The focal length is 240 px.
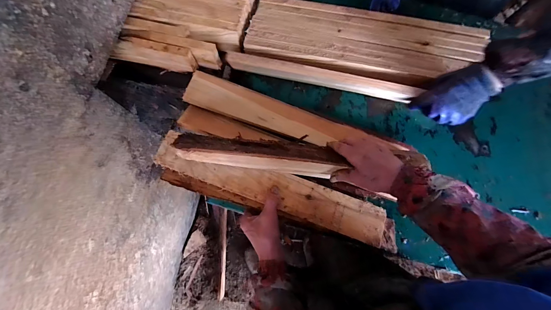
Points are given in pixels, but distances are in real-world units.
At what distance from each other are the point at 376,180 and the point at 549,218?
1.598 ft

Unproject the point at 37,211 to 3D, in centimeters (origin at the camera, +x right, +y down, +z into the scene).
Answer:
(-37.7, 9.0, 38.5)

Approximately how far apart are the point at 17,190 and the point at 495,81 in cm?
80.9

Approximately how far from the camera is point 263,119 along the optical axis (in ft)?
1.748

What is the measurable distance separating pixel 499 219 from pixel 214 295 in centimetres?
127.6

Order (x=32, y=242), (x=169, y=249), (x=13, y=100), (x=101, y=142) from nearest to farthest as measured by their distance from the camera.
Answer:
1. (x=13, y=100)
2. (x=32, y=242)
3. (x=101, y=142)
4. (x=169, y=249)

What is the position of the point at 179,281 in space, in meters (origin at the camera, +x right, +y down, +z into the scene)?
(-0.457, 0.605, 1.160)

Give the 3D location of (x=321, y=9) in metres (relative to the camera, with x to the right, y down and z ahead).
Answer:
(0.105, -0.330, 0.552)

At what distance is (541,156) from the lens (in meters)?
0.564

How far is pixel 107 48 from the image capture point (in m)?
0.454

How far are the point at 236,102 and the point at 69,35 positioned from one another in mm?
288

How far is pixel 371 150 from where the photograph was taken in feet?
1.313

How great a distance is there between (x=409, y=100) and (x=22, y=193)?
727 millimetres

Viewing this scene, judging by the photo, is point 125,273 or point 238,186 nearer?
point 238,186

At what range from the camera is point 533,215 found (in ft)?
1.786

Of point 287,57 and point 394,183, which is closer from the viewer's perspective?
point 394,183

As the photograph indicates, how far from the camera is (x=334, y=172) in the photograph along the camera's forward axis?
17.84 inches

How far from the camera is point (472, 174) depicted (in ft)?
1.814

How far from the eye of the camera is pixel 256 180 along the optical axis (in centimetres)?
48.2

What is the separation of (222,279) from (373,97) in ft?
3.638

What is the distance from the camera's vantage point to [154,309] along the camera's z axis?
947mm

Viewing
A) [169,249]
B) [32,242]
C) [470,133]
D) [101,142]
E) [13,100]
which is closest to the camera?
[13,100]

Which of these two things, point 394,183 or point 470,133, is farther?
point 470,133
